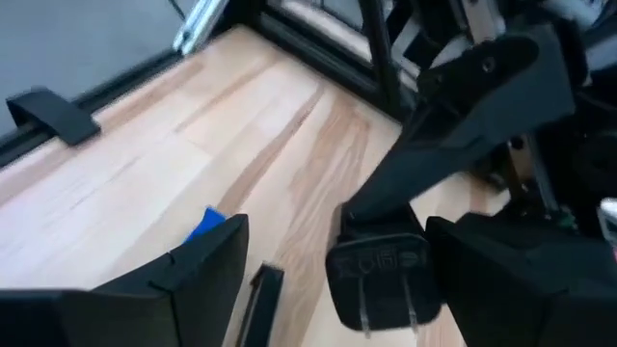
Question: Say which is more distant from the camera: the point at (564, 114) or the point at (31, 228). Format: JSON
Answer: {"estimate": "point at (31, 228)"}

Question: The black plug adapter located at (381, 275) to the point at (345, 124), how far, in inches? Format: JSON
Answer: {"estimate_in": 11.7}

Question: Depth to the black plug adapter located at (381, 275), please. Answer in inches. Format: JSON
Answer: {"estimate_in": 3.6}

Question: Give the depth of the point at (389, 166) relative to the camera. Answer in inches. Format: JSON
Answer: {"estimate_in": 4.2}

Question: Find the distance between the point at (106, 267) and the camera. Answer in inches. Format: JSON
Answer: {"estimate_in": 7.7}

